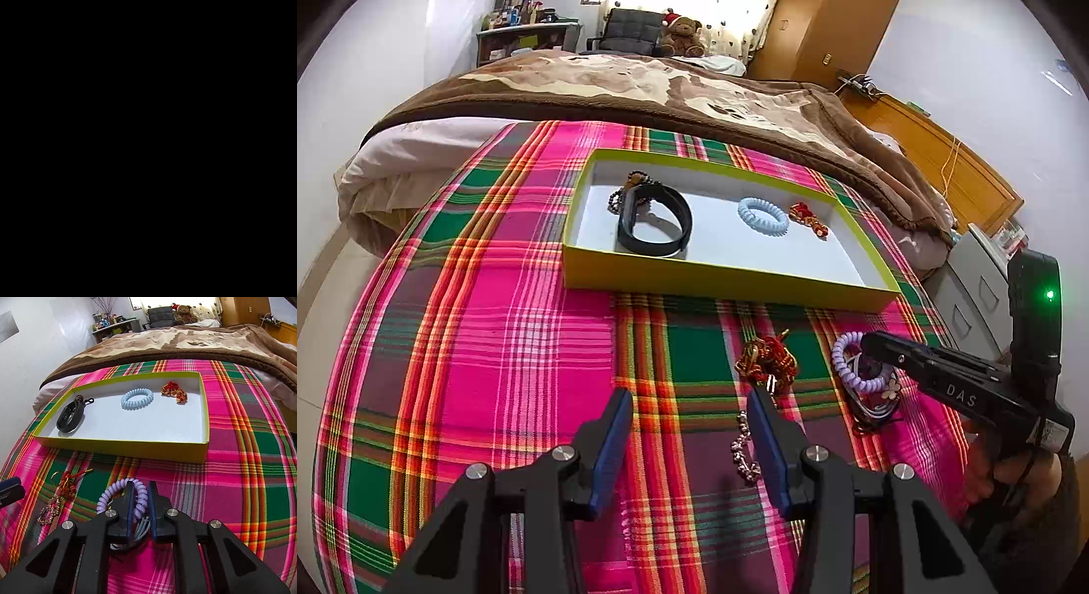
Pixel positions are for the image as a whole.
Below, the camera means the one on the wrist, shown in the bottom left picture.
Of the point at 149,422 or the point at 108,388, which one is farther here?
the point at 108,388

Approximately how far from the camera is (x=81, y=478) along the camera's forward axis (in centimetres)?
15.5

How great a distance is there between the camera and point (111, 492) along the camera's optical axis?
131 mm

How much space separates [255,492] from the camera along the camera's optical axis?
0.104 m

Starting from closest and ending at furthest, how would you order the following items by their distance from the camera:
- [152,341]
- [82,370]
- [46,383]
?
1. [82,370]
2. [46,383]
3. [152,341]

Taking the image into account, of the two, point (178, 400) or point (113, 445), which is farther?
point (178, 400)

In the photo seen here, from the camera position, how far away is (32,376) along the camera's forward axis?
963 millimetres

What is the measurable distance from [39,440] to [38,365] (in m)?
1.562

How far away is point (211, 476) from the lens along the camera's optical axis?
127mm

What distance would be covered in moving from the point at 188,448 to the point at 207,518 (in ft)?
0.215

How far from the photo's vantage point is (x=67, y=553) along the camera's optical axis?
0.042 metres

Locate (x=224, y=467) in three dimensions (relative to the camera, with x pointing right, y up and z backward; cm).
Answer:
(7.9, -2.2, -12.9)

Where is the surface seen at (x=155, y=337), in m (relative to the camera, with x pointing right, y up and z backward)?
(0.068, 0.853, -0.865)

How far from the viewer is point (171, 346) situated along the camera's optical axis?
0.550m

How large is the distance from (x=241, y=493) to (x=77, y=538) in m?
0.139

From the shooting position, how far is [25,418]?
3.248ft

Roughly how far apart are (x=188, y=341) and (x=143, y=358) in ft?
1.662
